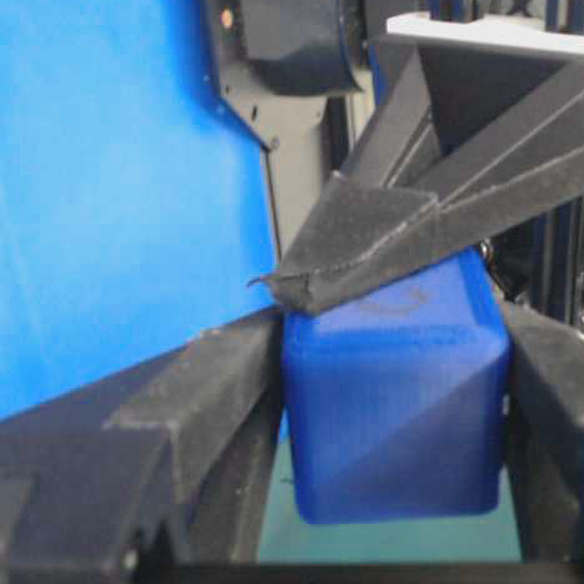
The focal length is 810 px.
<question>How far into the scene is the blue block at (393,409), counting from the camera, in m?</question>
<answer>0.127 m</answer>
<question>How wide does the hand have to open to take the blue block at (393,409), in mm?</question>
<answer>35 mm</answer>
